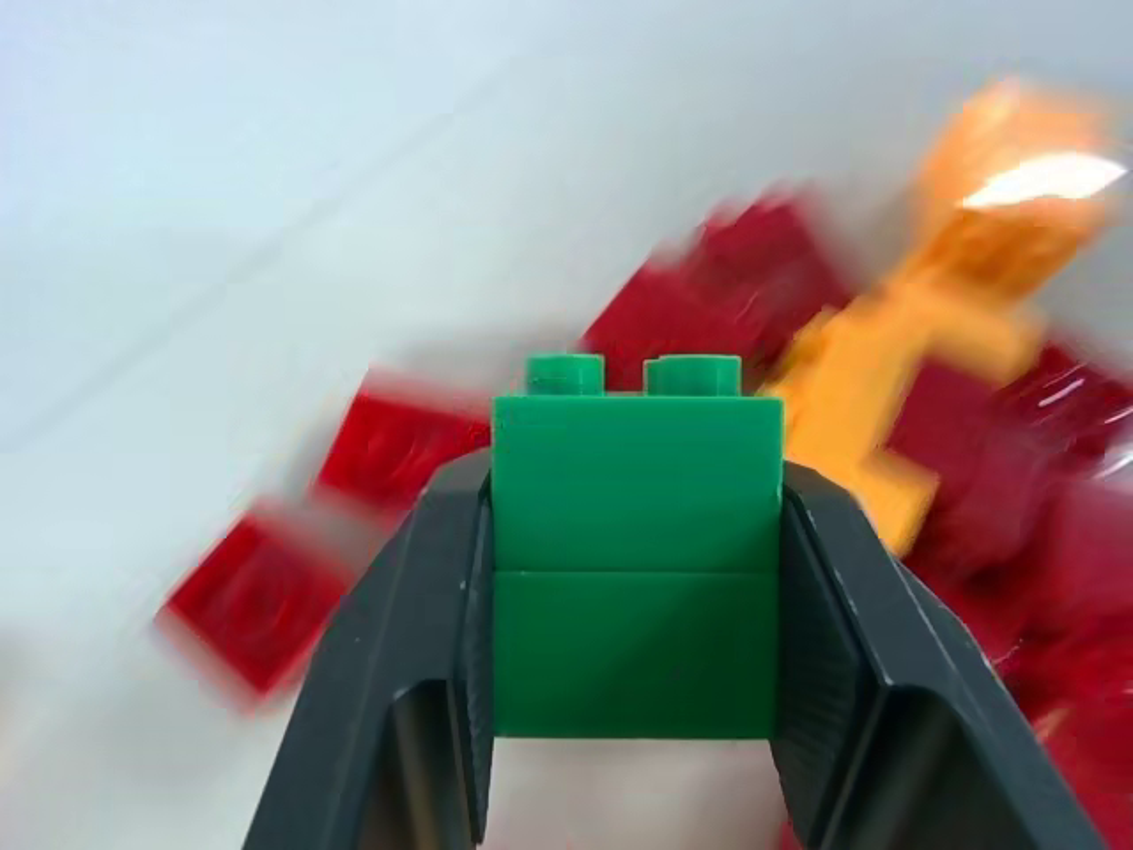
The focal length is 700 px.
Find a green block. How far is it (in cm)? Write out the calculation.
Position in the image: (604, 654)
Endpoints: (635, 574), (635, 737)
Size in the image = 737 - 574 = 163 px
True size ≈ 1.8 cm
Depth = focal length * true size / size in the image = 700 * 1.8 / 163 = 7.7 cm
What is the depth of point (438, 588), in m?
0.064
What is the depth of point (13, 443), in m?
0.210
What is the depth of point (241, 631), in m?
0.158
